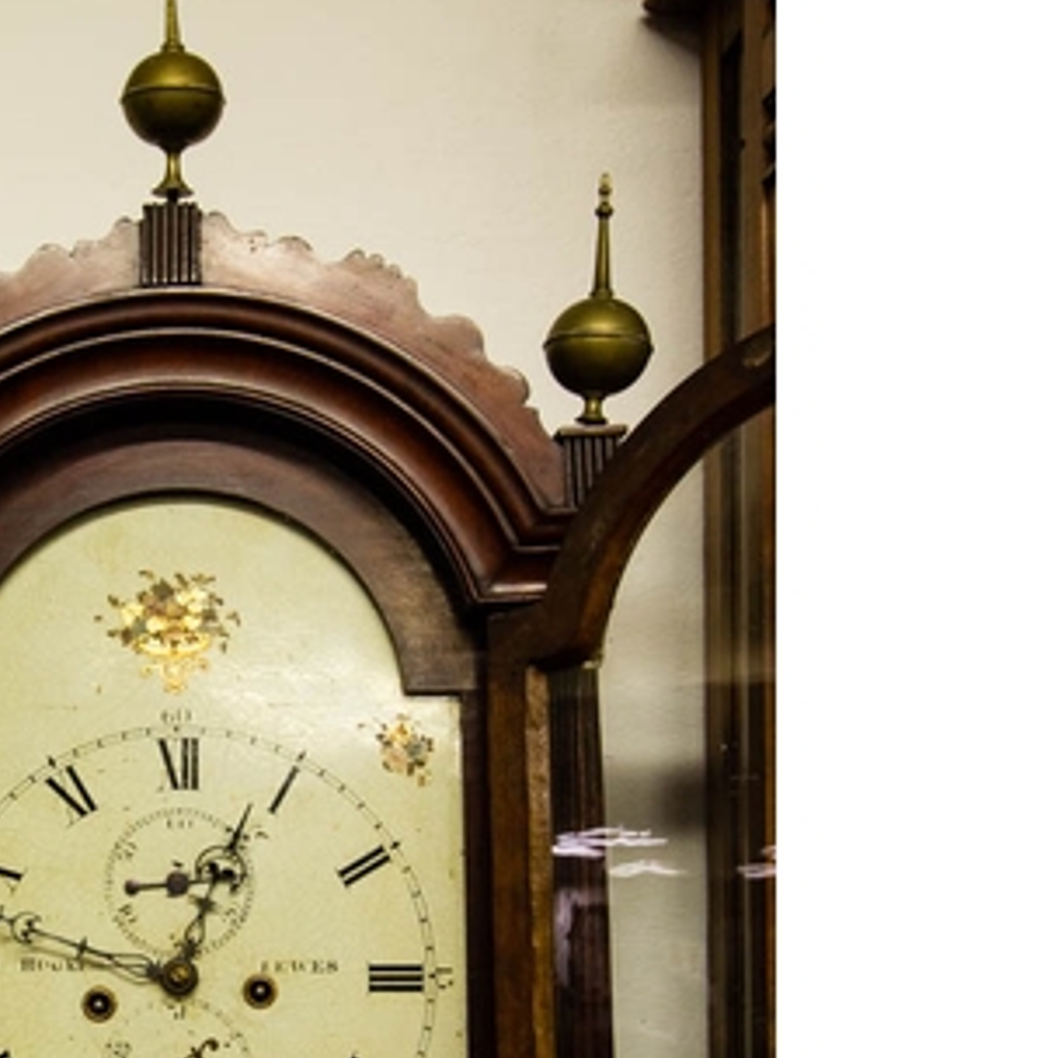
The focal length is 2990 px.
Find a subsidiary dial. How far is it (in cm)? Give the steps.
Position in the image: (179, 882)
Endpoints: (127, 937), (238, 819)
Size in pixels = √((238 − 127)² + (937 − 819)²) = 162 px
Physical size ≈ 8.7 cm
Distance = focal length × physical size / size in pixels = 2990 × 8.7 / 162 = 160.6 cm
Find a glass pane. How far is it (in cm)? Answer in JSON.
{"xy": [680, 868], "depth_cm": 145.3}
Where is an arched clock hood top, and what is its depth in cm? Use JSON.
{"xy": [154, 391], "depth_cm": 161.1}
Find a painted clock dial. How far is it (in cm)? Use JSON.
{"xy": [182, 917], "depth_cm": 160.9}
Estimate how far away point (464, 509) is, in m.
1.596
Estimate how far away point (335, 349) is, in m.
1.596
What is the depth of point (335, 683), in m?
1.620
